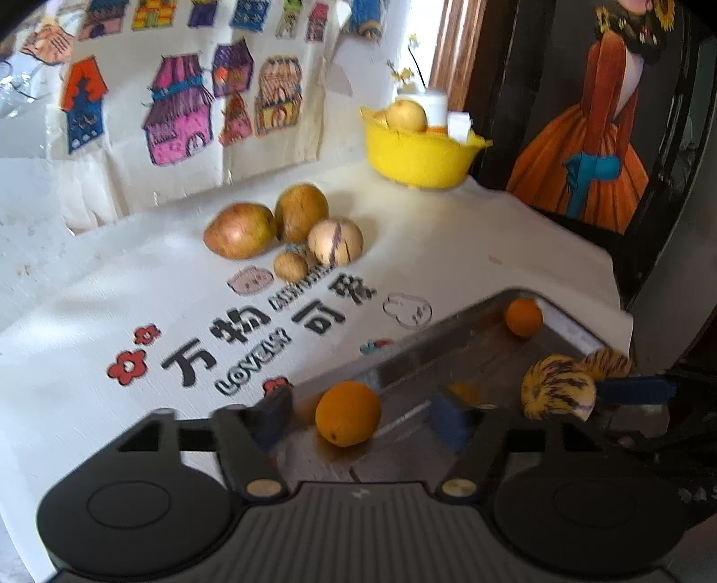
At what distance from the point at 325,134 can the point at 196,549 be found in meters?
0.530

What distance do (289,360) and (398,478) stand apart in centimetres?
10.2

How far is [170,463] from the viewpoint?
6.2 centimetres

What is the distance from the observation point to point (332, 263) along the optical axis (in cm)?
29.2

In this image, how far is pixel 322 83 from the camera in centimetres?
39.0

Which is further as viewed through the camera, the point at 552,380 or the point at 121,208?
the point at 121,208

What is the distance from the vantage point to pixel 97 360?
0.177 meters

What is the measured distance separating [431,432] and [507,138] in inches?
31.56

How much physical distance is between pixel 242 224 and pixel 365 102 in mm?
393

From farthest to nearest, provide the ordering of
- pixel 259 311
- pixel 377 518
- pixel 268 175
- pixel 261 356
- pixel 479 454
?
1. pixel 268 175
2. pixel 259 311
3. pixel 261 356
4. pixel 479 454
5. pixel 377 518

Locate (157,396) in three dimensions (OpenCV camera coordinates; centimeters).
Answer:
(-12.6, 5.2, 17.2)

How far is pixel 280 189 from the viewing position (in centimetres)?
41.9

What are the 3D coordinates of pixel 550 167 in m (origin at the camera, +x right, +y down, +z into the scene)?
(0.530, -0.405, 0.762)

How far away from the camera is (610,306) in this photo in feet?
1.065

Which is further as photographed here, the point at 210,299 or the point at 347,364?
the point at 210,299

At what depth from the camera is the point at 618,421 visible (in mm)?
199

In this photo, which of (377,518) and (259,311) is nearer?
(377,518)

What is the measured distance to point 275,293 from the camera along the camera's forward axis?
26.3cm

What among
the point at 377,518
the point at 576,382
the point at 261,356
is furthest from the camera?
the point at 261,356

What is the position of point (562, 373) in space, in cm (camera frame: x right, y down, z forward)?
(12.2, 3.8, 17.3)

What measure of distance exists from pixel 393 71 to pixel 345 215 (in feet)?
1.002

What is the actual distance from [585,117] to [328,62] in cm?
75.4

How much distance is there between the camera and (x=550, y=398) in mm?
170
